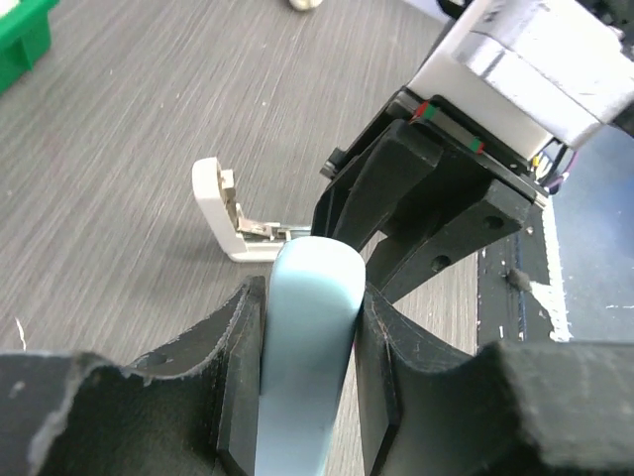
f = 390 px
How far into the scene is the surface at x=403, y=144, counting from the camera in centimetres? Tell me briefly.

14.5 centimetres or so.

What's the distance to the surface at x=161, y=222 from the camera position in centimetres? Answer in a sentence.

The camera is 32.9 centimetres from the surface at x=161, y=222.

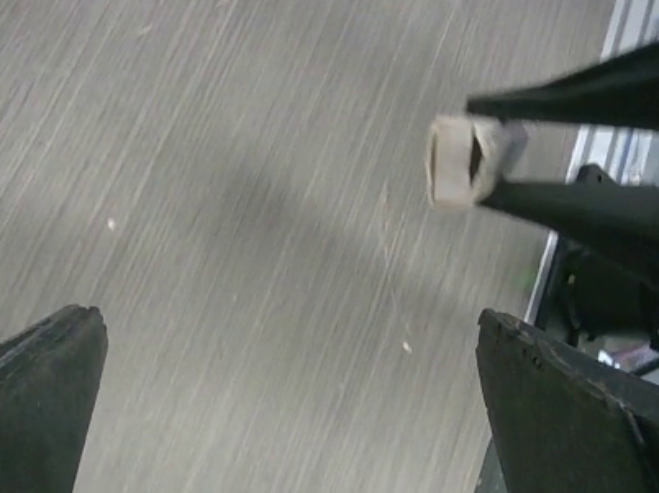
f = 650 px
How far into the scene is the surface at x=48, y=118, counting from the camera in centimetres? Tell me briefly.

27.6 centimetres or so.

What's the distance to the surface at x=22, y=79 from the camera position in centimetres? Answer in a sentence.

The camera is 27.0 centimetres from the surface at x=22, y=79.

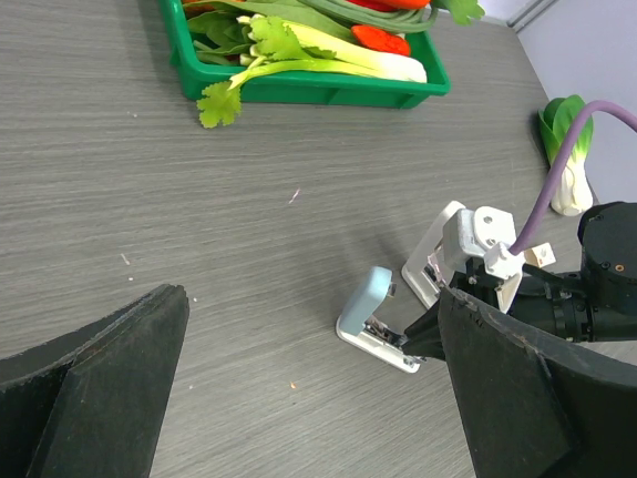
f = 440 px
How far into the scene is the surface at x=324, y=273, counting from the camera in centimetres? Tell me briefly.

45.7 centimetres or so.

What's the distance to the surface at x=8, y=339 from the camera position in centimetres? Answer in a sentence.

The camera is 30.5 centimetres from the surface at x=8, y=339.

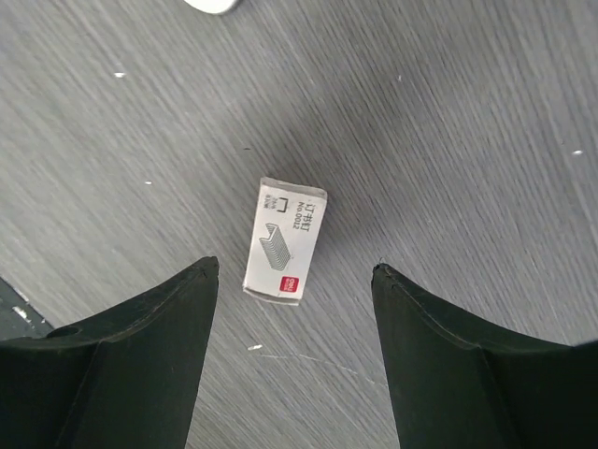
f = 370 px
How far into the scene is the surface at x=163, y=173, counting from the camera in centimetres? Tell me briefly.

17.7 centimetres or so.

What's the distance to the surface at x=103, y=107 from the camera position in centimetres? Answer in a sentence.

The camera is 16.5 centimetres from the surface at x=103, y=107.

